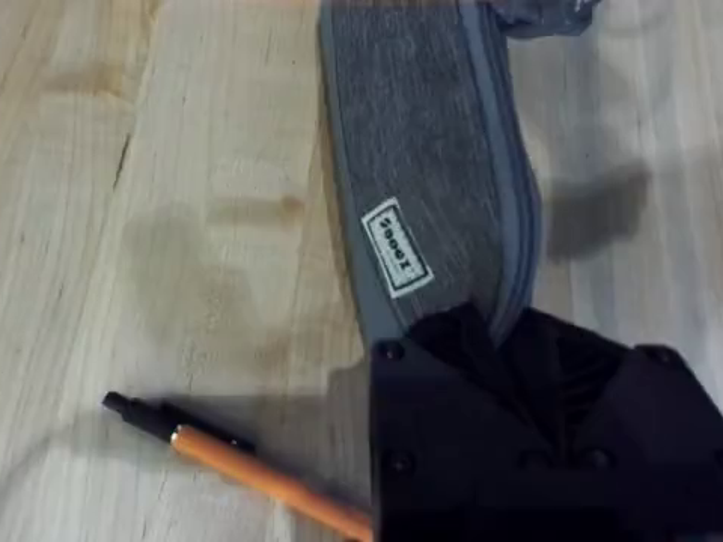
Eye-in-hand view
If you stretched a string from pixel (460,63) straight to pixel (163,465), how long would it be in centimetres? 19.7 centimeters
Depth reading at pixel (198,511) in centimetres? 21.9 centimeters or so.
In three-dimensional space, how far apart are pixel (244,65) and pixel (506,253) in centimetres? Roughly 18.6 centimeters in a straight line.
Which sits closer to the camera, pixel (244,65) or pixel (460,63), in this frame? That would be pixel (460,63).
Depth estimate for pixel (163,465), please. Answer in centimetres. Looks like 22.3 centimeters.
